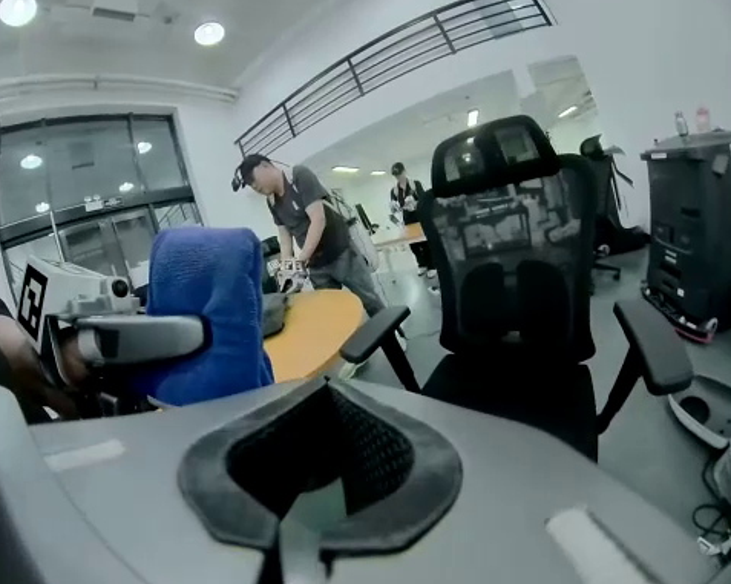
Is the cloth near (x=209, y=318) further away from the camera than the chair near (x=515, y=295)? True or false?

False

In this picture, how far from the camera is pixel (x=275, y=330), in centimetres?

84

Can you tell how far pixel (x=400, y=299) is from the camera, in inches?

112

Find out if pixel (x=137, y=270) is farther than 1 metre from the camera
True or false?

True

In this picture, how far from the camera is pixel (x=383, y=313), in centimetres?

66

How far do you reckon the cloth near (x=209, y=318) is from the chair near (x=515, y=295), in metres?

0.72

